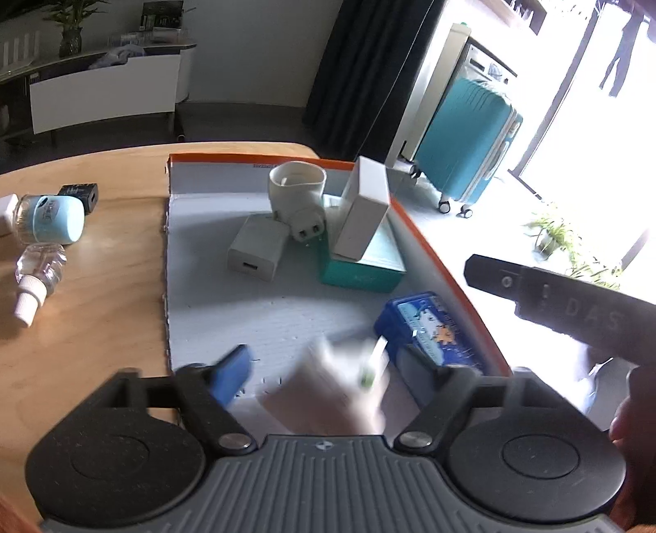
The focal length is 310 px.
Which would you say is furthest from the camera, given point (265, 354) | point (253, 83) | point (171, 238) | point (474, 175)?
point (253, 83)

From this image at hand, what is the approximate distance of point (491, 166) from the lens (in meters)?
1.13

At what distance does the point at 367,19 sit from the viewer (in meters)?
0.93

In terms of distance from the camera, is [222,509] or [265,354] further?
[265,354]

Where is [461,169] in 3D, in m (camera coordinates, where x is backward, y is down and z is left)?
(-1.169, -0.482, -0.576)

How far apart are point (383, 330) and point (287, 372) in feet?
0.27

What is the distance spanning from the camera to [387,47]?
0.92 m

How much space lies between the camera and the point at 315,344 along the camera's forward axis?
8.57 inches

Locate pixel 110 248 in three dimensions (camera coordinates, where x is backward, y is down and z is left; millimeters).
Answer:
(-220, -29, 191)

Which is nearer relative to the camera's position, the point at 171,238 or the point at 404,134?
the point at 171,238

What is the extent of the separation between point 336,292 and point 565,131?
8.637 ft

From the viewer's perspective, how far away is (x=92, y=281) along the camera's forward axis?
0.19m

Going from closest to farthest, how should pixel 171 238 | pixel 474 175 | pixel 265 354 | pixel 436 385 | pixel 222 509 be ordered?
1. pixel 222 509
2. pixel 436 385
3. pixel 265 354
4. pixel 171 238
5. pixel 474 175

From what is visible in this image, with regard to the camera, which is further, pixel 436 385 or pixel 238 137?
pixel 238 137

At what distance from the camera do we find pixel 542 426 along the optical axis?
0.06 metres

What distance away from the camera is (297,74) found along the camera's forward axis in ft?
4.42

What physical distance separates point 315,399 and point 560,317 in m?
0.15

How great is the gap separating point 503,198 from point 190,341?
2188 mm

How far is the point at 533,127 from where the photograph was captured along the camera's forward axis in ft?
6.04

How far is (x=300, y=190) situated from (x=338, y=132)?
1.16m

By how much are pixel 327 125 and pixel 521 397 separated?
4.676ft

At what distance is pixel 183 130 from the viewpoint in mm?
1140

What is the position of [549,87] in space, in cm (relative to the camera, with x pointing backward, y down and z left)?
(-158.5, -154.7, -177.3)
